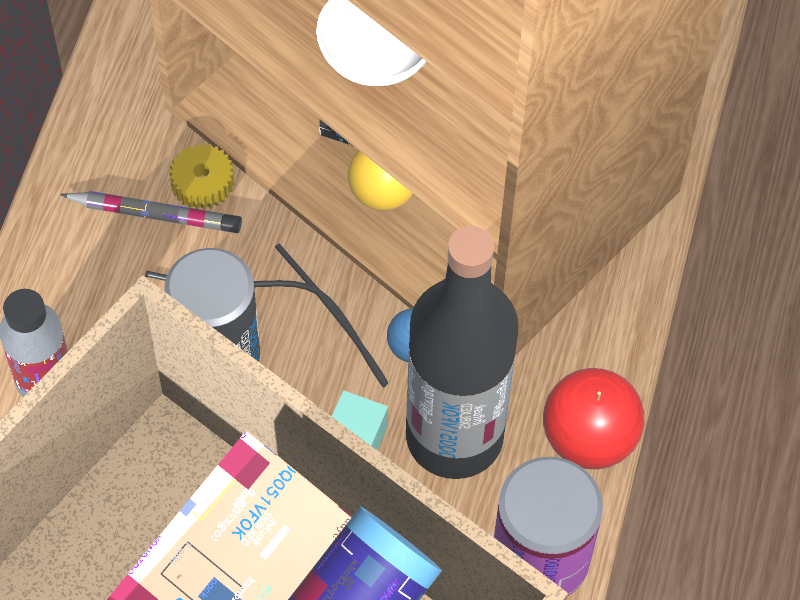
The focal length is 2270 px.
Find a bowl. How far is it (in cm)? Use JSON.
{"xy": [363, 47], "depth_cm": 168.3}
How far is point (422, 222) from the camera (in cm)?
182.6
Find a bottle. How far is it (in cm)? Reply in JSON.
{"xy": [30, 338], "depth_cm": 167.3}
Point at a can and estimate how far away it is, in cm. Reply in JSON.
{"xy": [551, 518], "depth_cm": 160.2}
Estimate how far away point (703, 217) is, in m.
2.835
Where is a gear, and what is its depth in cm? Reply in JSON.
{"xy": [201, 166], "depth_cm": 184.1}
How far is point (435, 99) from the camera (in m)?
1.668
